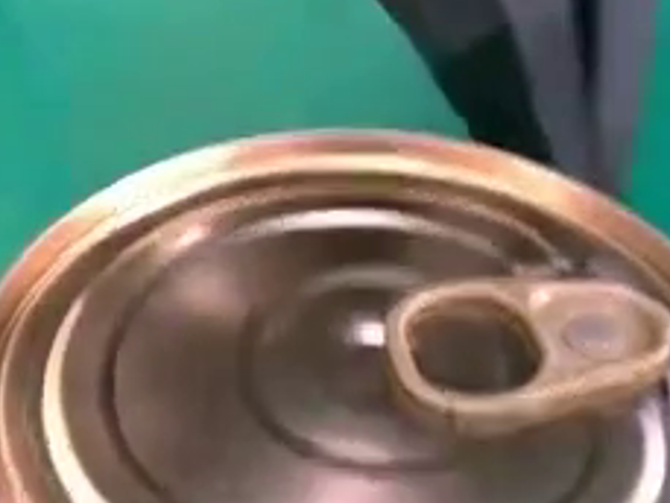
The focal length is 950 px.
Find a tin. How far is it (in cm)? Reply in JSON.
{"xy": [364, 390], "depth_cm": 9.9}
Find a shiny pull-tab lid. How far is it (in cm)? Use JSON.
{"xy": [586, 331], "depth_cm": 9.9}
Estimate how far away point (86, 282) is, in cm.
10.9
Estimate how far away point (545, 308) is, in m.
0.101
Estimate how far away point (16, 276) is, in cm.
10.6
